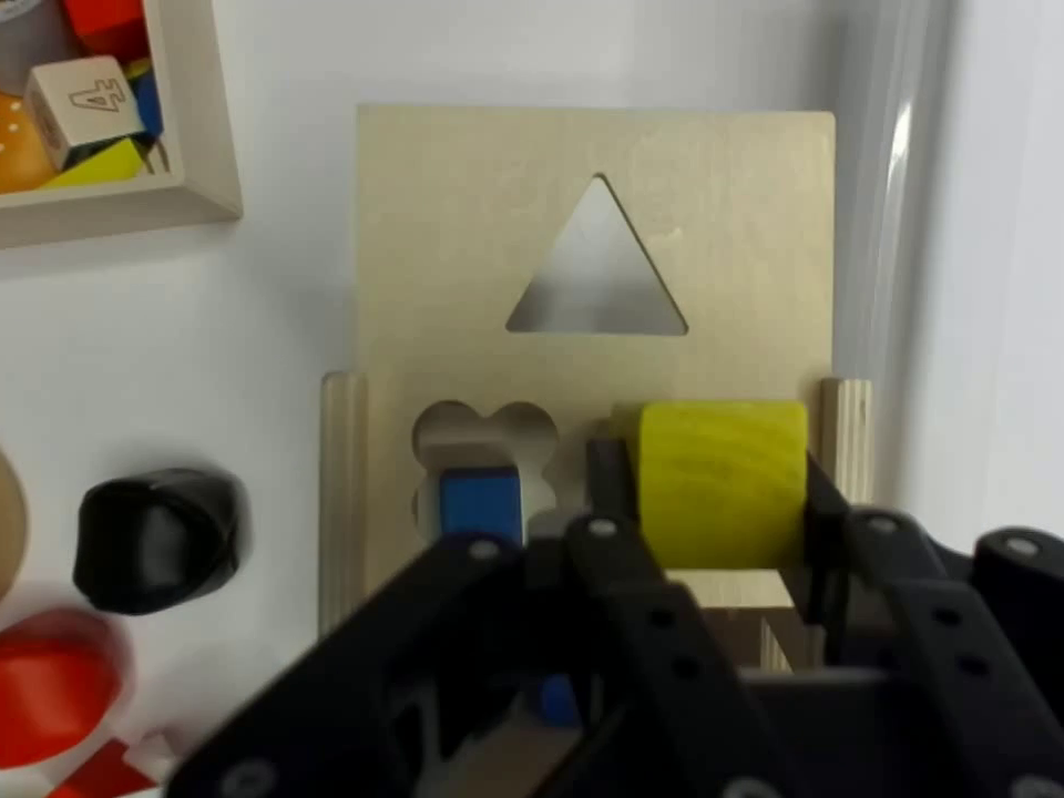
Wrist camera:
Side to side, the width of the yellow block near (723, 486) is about 1 in.
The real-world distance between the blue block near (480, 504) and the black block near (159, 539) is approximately 5 in.
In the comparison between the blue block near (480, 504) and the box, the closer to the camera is the box.
